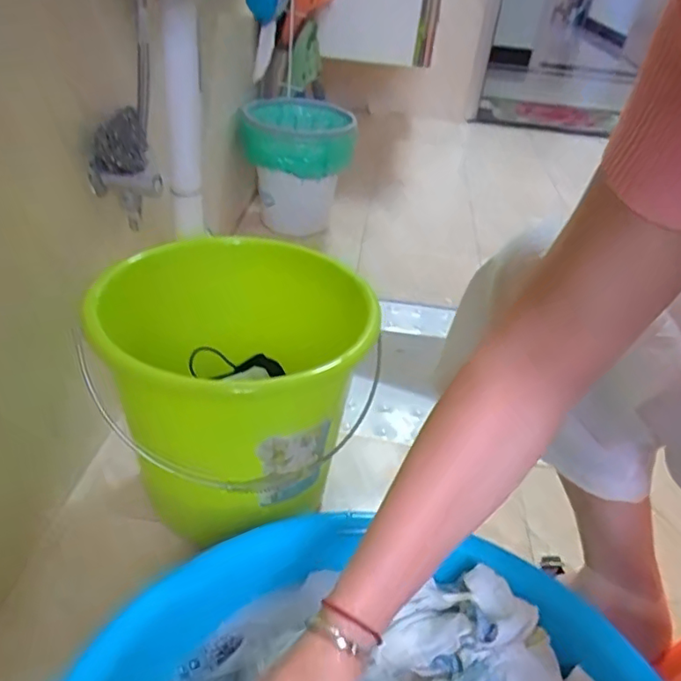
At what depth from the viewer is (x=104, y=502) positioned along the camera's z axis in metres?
0.733

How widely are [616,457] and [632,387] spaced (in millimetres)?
141

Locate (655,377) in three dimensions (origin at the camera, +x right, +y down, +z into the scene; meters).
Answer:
(0.228, 0.027, 0.414)

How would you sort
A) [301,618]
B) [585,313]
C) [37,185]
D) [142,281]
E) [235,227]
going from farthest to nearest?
[235,227]
[37,185]
[142,281]
[301,618]
[585,313]

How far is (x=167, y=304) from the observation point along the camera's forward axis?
0.734 meters

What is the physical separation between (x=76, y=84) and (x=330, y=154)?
0.729 meters

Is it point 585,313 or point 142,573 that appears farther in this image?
point 142,573

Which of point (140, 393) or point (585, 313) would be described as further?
point (140, 393)

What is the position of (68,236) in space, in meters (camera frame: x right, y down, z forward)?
(-0.556, -0.213, 1.167)

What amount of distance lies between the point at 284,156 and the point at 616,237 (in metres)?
1.070

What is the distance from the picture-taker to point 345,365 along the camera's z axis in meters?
0.563

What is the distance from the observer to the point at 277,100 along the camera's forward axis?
145.3 cm

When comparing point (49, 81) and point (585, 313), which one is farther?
point (49, 81)

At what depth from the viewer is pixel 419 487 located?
14.42 inches

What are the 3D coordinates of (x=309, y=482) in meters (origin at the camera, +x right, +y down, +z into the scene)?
(-0.036, 0.166, 0.667)

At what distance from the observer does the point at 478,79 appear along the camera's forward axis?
2.353 metres

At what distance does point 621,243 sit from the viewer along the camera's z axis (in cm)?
31.2

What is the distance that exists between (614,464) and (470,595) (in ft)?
0.599

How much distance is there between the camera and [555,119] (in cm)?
256.8

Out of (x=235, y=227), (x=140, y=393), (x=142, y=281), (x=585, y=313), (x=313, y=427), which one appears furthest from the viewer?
(x=235, y=227)

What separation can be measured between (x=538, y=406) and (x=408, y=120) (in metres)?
1.981

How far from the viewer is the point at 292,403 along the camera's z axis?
1.826ft

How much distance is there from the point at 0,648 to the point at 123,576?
0.463ft
